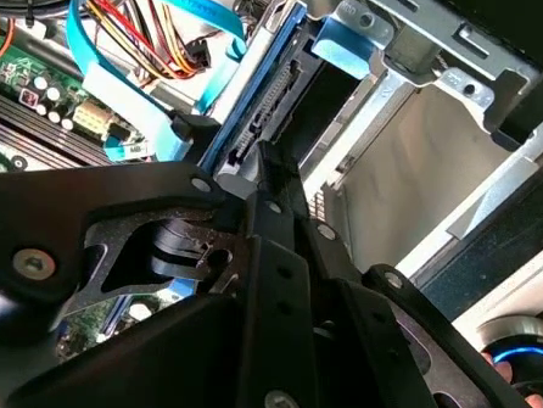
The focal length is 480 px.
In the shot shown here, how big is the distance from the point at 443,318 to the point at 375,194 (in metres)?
0.159

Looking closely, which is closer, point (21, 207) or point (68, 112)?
point (21, 207)

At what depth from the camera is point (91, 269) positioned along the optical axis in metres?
0.093

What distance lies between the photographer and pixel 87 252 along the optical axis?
9.4cm

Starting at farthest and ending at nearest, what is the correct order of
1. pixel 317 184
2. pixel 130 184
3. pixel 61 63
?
pixel 61 63 → pixel 317 184 → pixel 130 184

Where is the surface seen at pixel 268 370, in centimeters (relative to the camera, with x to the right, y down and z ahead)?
(0.0, 2.4, 6.9)

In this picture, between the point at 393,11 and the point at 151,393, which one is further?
the point at 393,11

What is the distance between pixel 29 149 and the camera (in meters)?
0.315

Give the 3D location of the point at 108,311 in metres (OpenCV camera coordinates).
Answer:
(-0.138, 0.091, 0.400)

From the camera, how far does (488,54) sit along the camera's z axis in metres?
0.124

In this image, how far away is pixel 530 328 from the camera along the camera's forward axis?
388 millimetres

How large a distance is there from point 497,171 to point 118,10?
17.2 cm

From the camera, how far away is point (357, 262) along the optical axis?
250 mm

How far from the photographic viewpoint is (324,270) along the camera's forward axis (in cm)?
11.2

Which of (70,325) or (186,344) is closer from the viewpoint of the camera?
(186,344)

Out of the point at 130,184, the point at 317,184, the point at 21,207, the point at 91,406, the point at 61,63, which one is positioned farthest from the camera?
the point at 61,63

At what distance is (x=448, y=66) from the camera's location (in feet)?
0.452

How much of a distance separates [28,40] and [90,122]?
6.2 centimetres

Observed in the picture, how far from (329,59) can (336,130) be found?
0.027 metres

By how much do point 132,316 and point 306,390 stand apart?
0.358 metres

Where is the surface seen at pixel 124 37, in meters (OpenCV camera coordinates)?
(-0.067, -0.077, 0.217)

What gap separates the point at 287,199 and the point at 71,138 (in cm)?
22.4

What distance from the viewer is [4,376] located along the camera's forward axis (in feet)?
0.214
